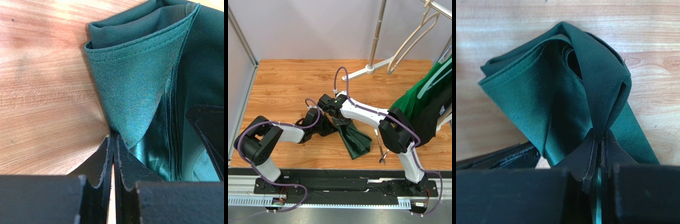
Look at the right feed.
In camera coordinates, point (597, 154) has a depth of 9.8cm.
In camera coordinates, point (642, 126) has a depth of 19.3cm.
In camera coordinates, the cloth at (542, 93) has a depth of 15.8cm.
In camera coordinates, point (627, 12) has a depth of 15.2cm.
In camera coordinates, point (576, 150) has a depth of 10.2cm.
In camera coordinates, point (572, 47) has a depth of 14.9cm.
